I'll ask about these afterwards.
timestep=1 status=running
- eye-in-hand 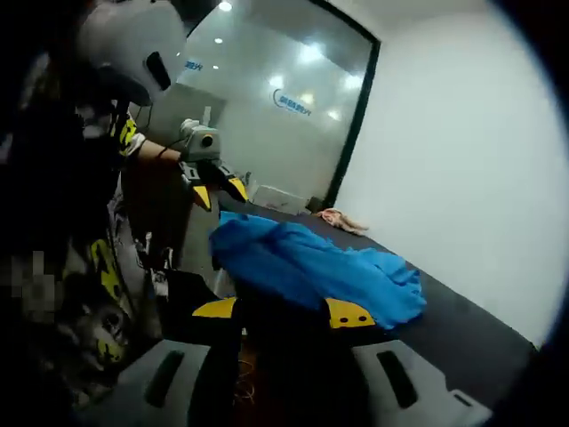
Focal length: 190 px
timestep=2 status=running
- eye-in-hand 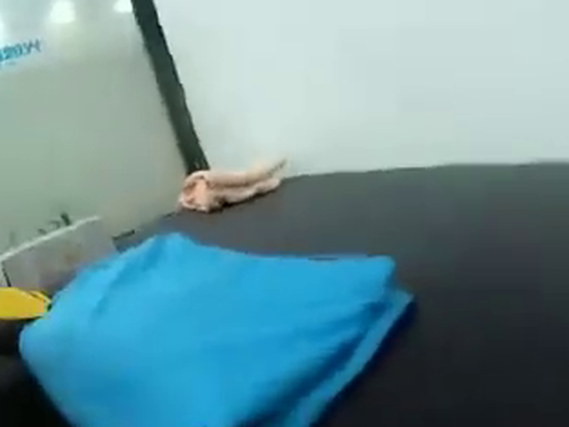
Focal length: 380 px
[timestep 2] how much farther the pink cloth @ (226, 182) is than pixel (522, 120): 22.1 cm.
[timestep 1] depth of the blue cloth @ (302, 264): 17.6 cm.
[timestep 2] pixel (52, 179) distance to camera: 80.7 cm.
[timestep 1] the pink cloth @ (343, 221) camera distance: 74.8 cm.
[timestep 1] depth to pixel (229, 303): 9.7 cm.
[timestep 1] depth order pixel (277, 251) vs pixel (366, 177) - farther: Pixel (366, 177).
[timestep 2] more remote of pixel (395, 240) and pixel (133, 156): Pixel (133, 156).
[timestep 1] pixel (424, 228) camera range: 58.7 cm.
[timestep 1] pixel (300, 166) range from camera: 104.1 cm.
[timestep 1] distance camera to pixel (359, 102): 103.8 cm.
